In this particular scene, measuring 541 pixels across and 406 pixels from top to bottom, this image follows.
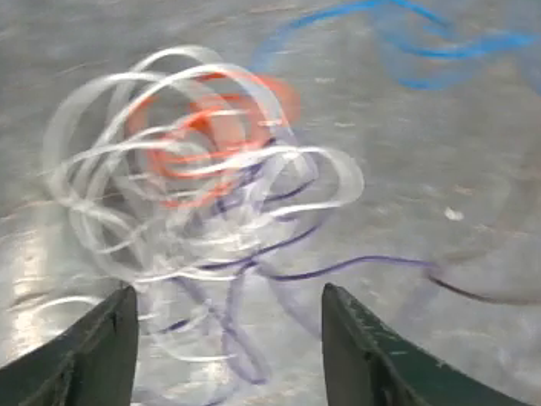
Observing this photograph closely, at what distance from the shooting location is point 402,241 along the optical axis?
35.5cm

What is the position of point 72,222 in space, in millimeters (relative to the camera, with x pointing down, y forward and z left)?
(8, 228, 76)

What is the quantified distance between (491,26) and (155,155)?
0.25 metres

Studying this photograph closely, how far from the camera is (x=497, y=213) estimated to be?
1.362ft

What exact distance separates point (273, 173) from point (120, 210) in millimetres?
81

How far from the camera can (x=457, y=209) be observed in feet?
1.26

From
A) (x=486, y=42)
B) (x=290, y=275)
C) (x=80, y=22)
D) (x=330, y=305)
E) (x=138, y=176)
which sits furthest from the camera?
(x=486, y=42)

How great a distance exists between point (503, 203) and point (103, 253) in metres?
0.29

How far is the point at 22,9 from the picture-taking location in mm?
210

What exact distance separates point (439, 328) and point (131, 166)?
0.778 ft

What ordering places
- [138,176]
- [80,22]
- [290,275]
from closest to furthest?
[80,22], [138,176], [290,275]

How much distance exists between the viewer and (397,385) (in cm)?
8.7

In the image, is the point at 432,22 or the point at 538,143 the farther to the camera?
the point at 538,143

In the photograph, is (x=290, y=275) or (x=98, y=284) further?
(x=290, y=275)

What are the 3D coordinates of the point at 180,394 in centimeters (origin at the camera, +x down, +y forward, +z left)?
(8.6, 26.5, 4.1)

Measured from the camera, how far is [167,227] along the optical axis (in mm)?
255

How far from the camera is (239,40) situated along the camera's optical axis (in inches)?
10.63

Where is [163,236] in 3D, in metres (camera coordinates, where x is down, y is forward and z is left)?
(0.014, 0.254, 0.046)

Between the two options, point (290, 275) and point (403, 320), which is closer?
point (290, 275)

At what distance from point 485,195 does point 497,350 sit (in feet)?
0.38

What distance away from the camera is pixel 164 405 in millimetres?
261

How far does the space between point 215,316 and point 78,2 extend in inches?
5.70

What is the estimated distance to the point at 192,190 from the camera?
26.1 cm
